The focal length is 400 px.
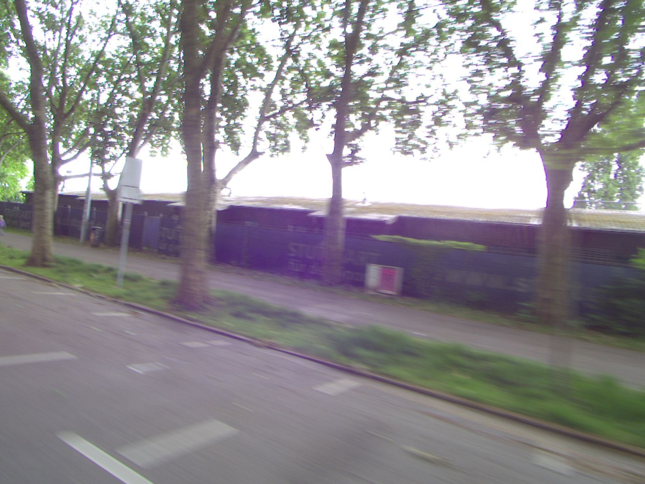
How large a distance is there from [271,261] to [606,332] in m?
12.5

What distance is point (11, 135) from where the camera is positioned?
32.9 metres

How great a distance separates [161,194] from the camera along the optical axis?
33216 millimetres

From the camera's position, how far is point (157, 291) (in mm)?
10723

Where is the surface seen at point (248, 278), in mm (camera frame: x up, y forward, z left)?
(-1394, 15501, 2897)

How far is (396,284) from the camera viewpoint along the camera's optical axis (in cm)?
1399

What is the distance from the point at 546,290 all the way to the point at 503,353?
5.17 m

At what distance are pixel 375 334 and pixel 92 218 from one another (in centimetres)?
2378

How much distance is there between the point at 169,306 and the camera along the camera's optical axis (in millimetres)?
9143

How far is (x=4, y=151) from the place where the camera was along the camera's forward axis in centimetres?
3353

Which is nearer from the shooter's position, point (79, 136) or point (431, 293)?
point (431, 293)

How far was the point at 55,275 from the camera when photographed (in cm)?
1170

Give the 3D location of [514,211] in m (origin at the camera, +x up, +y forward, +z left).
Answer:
(1.48, 20.77, -9.73)

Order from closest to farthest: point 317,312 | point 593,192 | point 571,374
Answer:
point 571,374 → point 317,312 → point 593,192

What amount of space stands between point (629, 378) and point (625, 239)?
11.5 m

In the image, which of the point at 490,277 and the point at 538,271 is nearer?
the point at 538,271

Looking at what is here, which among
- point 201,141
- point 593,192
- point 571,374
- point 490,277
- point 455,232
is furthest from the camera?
point 593,192

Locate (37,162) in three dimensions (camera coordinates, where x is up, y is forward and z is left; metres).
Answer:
(2.47, 12.57, 9.26)

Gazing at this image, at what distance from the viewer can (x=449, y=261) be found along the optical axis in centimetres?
1446

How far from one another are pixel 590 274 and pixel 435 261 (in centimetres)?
459

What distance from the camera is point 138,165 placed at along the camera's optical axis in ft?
36.2

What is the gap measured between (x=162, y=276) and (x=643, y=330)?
47.7 feet
